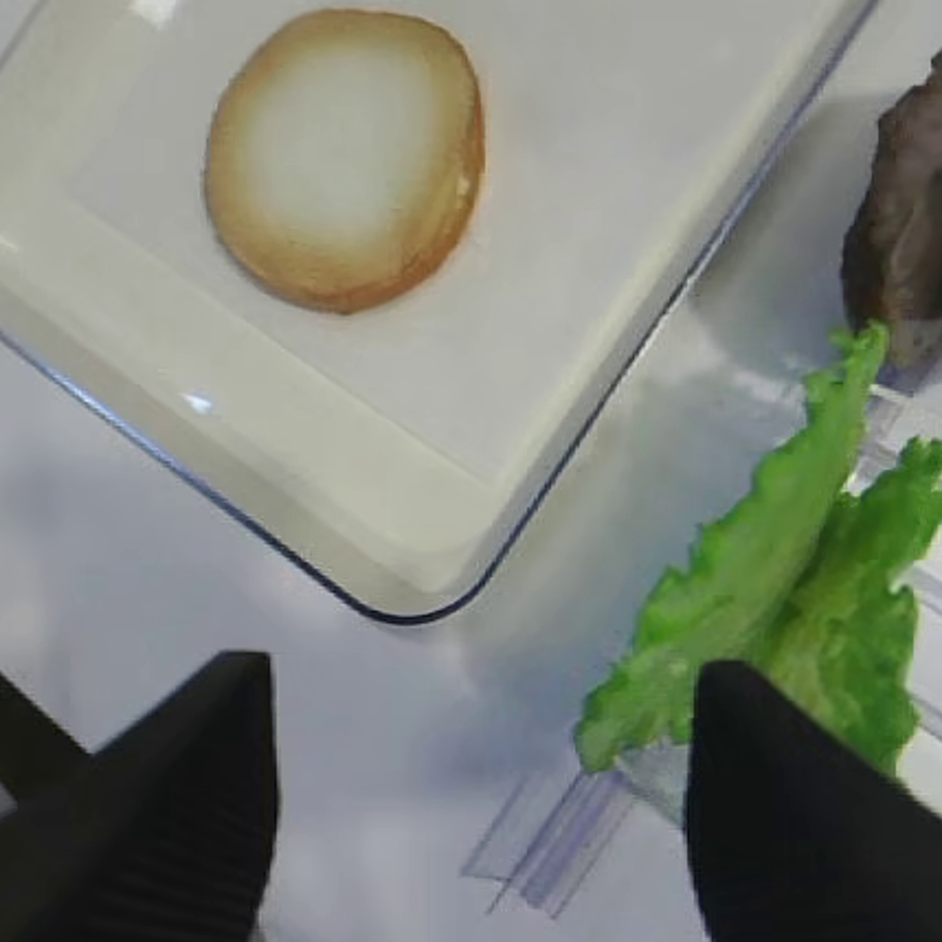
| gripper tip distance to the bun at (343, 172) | 25 cm |
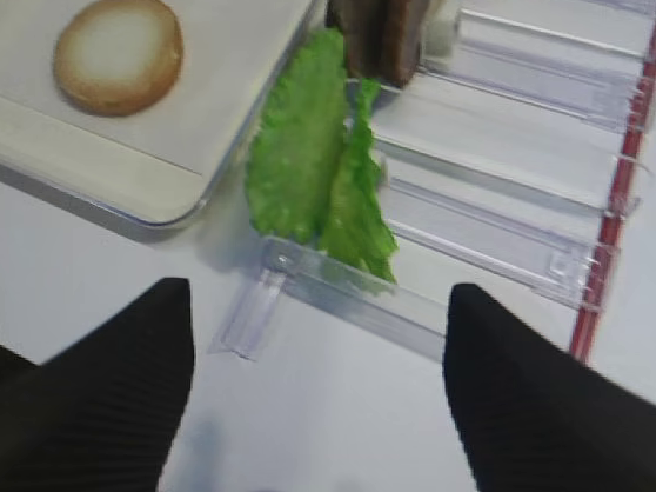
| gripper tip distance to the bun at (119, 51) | 35 cm |
